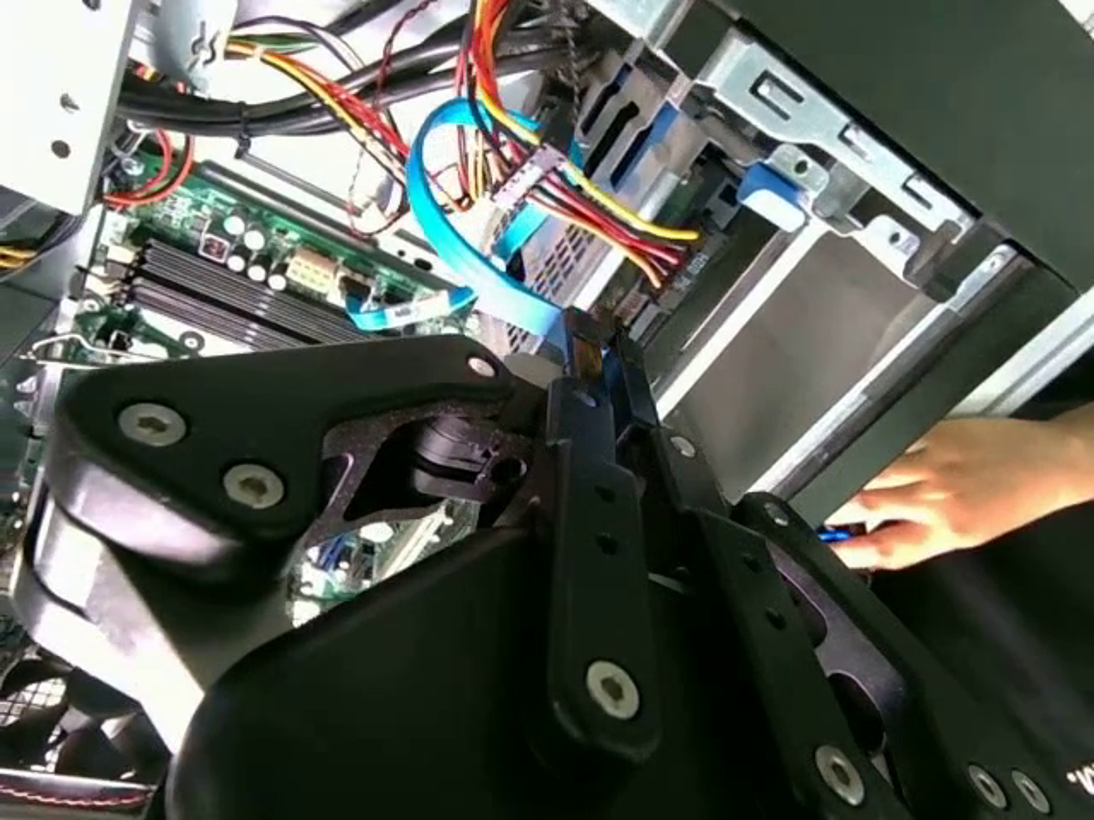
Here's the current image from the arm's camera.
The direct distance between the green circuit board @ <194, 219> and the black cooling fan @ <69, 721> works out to 24 centimeters.
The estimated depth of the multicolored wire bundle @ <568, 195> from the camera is 16 centimeters.
